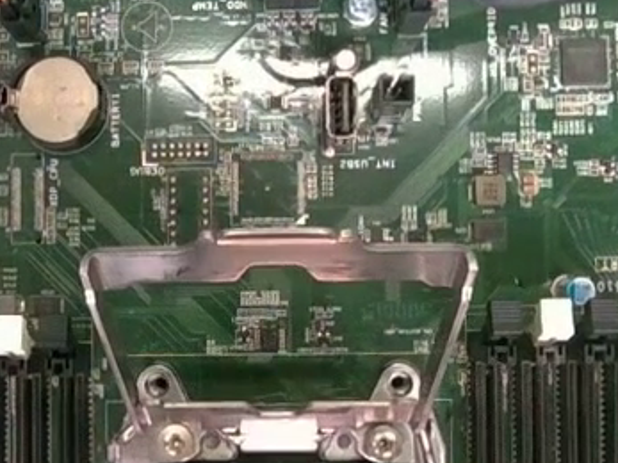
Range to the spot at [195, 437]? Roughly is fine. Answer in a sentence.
That's 6 inches.
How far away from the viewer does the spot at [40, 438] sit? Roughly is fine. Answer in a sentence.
That's 6 inches.
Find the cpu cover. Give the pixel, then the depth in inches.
[196, 253], 6 inches
